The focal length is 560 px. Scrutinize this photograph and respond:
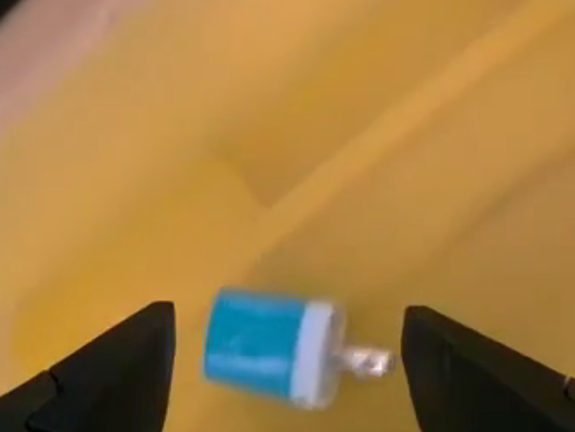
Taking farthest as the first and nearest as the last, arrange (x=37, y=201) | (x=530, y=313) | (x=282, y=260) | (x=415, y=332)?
(x=37, y=201) → (x=282, y=260) → (x=530, y=313) → (x=415, y=332)

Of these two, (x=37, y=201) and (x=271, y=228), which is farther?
(x=37, y=201)

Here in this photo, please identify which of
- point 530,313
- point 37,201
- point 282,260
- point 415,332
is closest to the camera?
point 415,332

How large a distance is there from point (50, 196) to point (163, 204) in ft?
0.161

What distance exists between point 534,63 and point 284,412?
13.4 centimetres

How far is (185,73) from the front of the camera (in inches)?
8.06

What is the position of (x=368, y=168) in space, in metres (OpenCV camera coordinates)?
(0.026, -0.015, 0.186)

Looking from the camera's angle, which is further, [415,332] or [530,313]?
[530,313]

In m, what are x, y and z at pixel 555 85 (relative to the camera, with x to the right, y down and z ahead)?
(0.080, -0.039, 0.176)

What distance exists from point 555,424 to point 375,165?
0.128m

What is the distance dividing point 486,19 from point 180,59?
0.105 meters

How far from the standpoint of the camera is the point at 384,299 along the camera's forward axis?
0.179 metres

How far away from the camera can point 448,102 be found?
183mm

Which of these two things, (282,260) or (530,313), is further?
(282,260)

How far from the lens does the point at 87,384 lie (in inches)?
2.69

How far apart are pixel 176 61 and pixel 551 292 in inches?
5.79

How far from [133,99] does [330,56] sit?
0.248 ft

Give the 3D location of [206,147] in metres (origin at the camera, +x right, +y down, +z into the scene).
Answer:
(-0.030, -0.025, 0.202)

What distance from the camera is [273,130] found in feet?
0.645

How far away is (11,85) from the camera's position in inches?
9.09

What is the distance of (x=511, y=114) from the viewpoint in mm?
178

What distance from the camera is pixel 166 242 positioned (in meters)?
0.200

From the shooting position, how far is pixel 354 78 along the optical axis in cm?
19.2
